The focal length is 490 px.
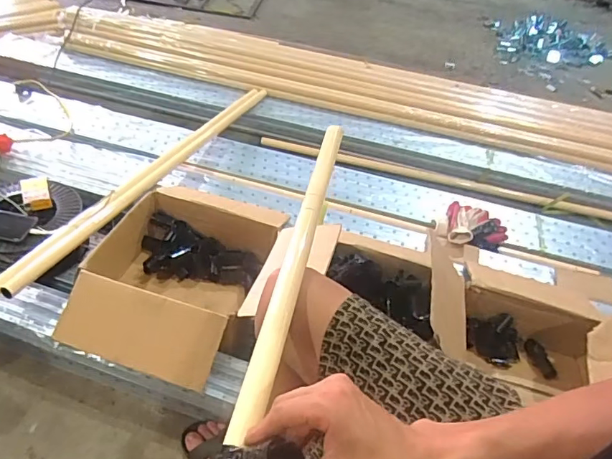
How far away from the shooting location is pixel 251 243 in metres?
1.107

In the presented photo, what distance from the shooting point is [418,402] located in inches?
18.85

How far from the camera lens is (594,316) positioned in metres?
0.998

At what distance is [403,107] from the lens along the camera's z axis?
67.46 inches

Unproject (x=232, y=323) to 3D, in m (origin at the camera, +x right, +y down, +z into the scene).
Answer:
(-0.133, 0.169, 0.876)

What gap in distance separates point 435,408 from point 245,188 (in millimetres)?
970

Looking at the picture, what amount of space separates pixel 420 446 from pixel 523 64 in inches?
98.91

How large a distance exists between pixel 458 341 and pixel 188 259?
1.978ft

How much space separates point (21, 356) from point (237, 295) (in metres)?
0.460

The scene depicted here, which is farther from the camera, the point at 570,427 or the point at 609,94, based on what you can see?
the point at 609,94

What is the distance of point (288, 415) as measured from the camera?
0.358m

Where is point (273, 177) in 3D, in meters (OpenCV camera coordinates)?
(-0.094, -0.149, 1.404)

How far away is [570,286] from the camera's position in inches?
46.72

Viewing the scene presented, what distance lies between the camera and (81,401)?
92.8 centimetres

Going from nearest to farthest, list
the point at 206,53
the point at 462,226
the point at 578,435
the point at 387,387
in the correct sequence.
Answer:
1. the point at 578,435
2. the point at 387,387
3. the point at 462,226
4. the point at 206,53

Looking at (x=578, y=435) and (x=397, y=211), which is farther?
(x=397, y=211)

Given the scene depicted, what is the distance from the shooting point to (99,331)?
0.855m

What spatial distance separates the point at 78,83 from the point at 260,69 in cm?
66.5

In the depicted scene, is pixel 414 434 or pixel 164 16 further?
pixel 164 16

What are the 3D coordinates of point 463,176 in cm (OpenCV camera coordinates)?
(49.8, -17.0, 160.3)

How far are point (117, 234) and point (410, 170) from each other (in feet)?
3.112

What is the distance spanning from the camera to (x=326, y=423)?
34.4 centimetres

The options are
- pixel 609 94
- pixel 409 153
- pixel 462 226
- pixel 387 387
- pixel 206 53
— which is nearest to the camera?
pixel 387 387
